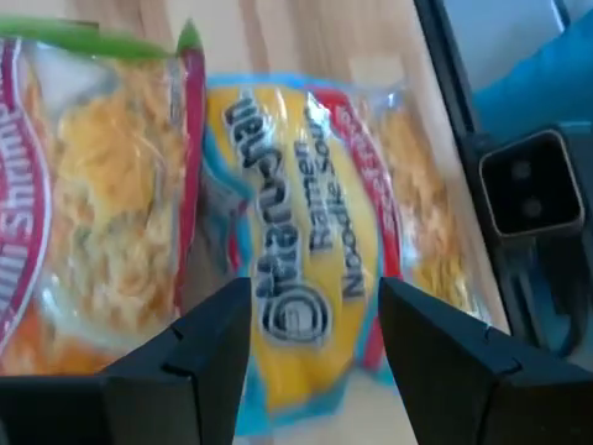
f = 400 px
The camera sees the green-edged Lime Chili Shrimp packet @ (40, 186) at a depth of 11.7 cm.
Between the spot at (0, 296) and the spot at (455, 367), the nearer to the camera turns out to be the spot at (455, 367).
The range from the camera to the blue-edged packet @ (311, 247) is 13.0 cm.
In this image, the depth of the spot at (3, 300) is roughly 10.8 cm.
Weighing the spot at (226, 116) against the spot at (96, 224) for camera distance, the nearer is the spot at (96, 224).
Of the two, the spot at (292, 350) and the spot at (507, 275), the one nearest the camera is the spot at (292, 350).
